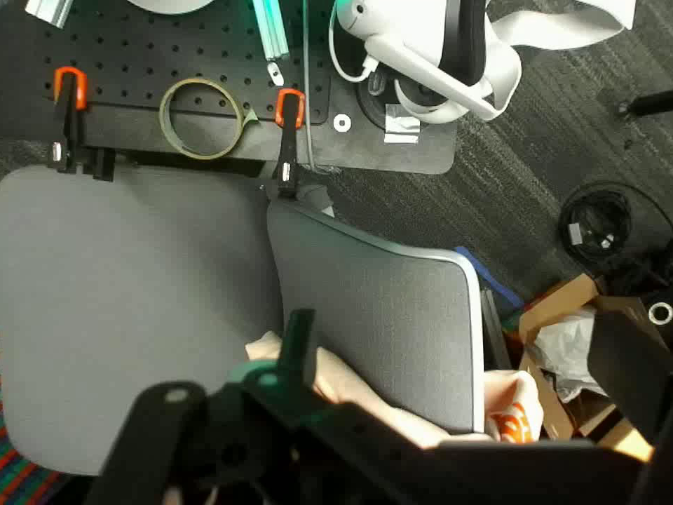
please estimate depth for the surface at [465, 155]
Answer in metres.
~1.282 m.

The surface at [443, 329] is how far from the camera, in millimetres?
~345 mm.

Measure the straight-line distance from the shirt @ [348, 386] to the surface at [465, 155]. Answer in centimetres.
~101.8 cm.

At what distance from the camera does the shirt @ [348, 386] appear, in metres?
~0.377 m.

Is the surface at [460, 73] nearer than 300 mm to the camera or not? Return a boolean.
False

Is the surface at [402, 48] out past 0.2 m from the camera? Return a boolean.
True

